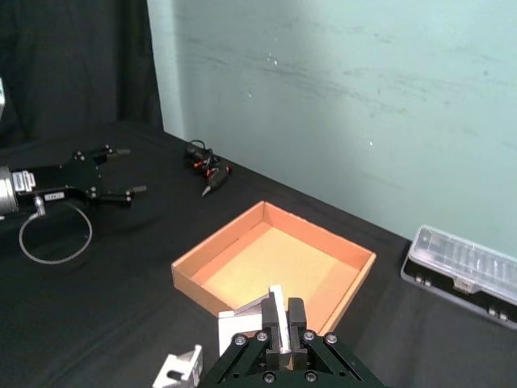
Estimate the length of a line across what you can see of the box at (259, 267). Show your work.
Actual size ≈ 20.3 cm
Opposite edges: (204, 241), (345, 308)
Apparent size = √((345 − 204)² + (308 − 241)²) = 156 px
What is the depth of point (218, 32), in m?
0.97
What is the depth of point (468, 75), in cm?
62.2
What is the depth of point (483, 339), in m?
0.39
